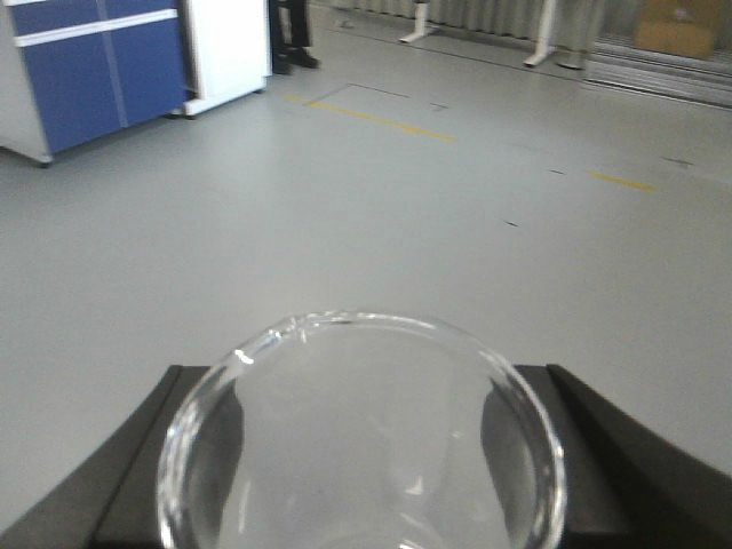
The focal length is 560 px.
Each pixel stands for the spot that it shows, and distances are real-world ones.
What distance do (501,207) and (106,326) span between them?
154.4 centimetres

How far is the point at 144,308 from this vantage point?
66.18 inches

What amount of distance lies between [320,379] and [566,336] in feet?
5.607

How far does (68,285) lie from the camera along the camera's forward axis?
174.5 cm

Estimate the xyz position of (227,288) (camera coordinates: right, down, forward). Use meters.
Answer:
(-0.429, 0.106, 1.777)

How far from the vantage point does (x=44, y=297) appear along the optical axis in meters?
1.692

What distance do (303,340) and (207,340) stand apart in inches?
60.45

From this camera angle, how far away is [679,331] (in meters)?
1.759

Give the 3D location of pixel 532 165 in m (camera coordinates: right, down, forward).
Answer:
(0.809, -0.432, 2.731)

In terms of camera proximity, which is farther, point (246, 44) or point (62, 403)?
point (246, 44)

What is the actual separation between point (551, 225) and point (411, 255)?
0.639 m

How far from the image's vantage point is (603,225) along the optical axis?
2.280 m

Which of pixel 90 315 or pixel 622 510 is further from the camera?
pixel 90 315

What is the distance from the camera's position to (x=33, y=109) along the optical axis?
219.6 cm

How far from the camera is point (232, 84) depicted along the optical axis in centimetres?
309.3

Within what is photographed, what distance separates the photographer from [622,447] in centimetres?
9.0

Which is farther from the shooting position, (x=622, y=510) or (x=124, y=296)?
(x=124, y=296)

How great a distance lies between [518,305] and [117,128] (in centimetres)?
189.3

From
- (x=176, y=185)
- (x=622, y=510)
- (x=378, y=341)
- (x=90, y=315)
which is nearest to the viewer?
(x=622, y=510)

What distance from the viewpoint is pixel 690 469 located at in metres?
0.085

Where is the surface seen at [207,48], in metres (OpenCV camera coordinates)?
(-0.781, -1.033, 2.852)

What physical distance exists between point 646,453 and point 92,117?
2680 mm

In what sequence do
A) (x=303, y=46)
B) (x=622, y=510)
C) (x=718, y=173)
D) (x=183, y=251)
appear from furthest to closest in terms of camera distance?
(x=303, y=46)
(x=718, y=173)
(x=183, y=251)
(x=622, y=510)
